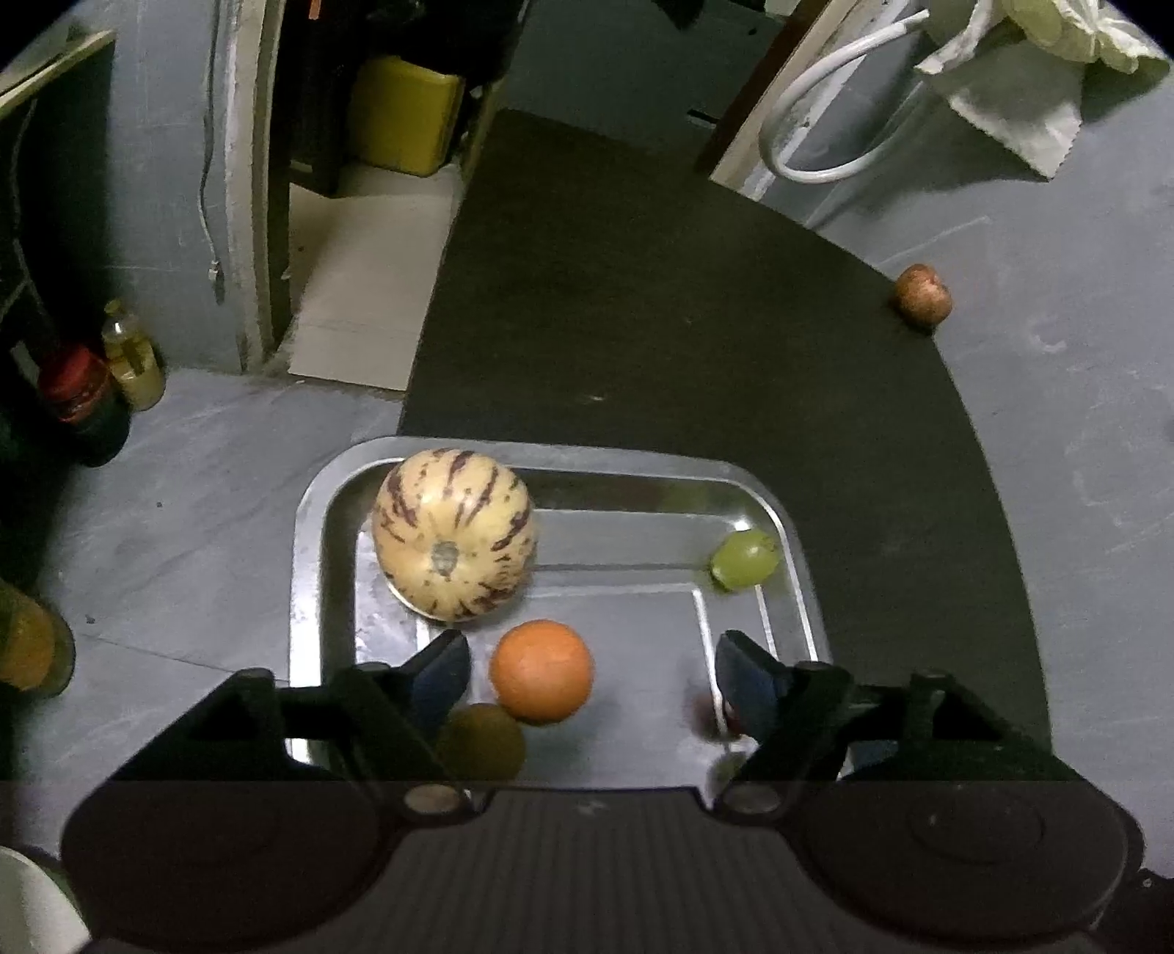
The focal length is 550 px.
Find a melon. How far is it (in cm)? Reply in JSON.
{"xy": [454, 531], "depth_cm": 14.8}
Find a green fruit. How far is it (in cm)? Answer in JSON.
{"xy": [743, 561], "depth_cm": 21.5}
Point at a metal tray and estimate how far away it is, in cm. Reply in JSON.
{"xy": [629, 525], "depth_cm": 22.5}
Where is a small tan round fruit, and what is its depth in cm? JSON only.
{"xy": [923, 299], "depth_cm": 43.8}
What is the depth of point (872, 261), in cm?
58.3
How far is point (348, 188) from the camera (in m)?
1.283
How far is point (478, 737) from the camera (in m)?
0.146
